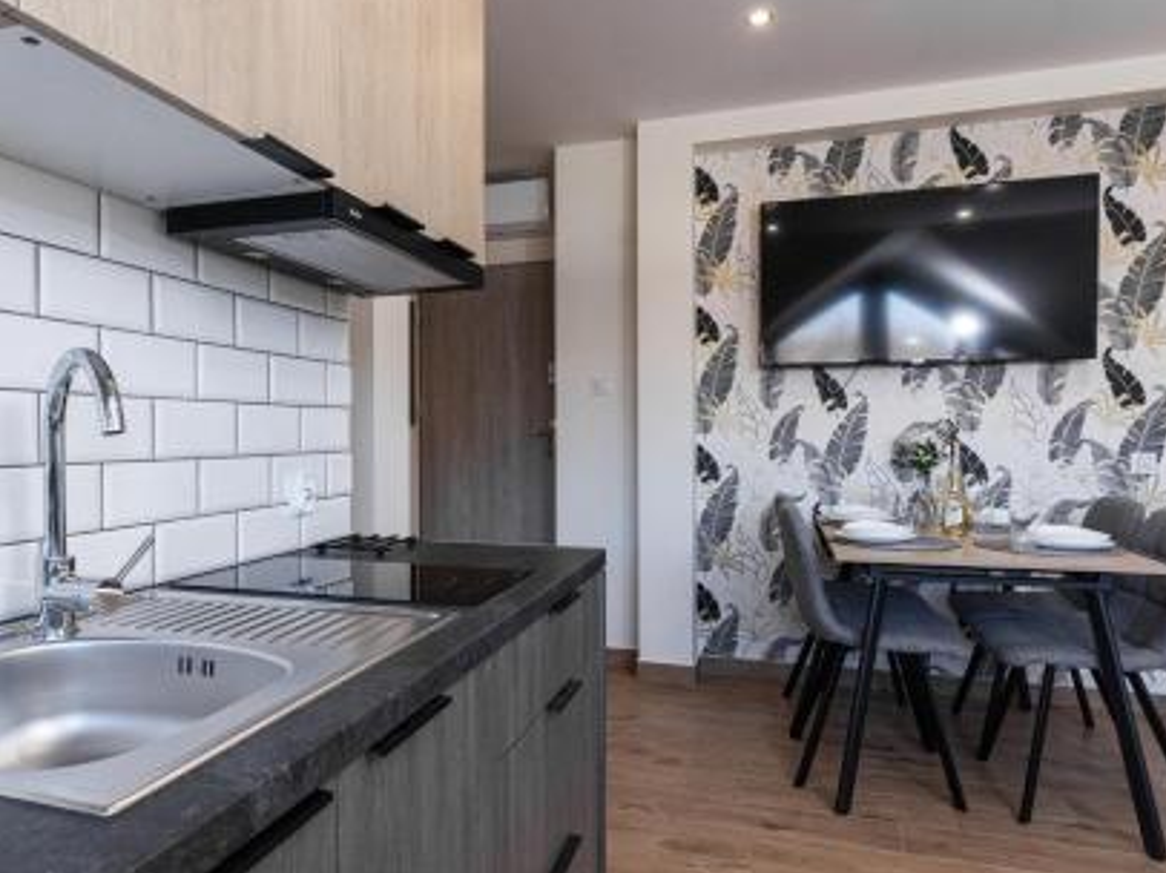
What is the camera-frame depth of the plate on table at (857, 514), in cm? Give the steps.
Edges: (817, 514), (887, 512)
True span across the view ≈ 27.2 cm
Apparent span = √((887 - 817)² + (514 - 512)²) = 70 px
Focal length ≈ 830 px
Depth = focal length · true span / apparent span = 830 · 27.2 / 70 = 322.5 cm
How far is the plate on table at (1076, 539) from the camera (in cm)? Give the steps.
Edges: (1027, 538), (1115, 542)
True span across the view ≈ 25.9 cm
Apparent span = √((1115 - 1027)² + (542 - 538)²) = 88 px
Depth = focal length · true span / apparent span = 830 · 25.9 / 88 = 244.3 cm
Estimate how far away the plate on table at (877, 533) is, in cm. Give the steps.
Edges: (838, 533), (915, 534)
True span across the view ≈ 25.0 cm
Apparent span = √((915 - 838)² + (534 - 533)²) = 77 px
Depth = focal length · true span / apparent span = 830 · 25.0 / 77 = 269.5 cm
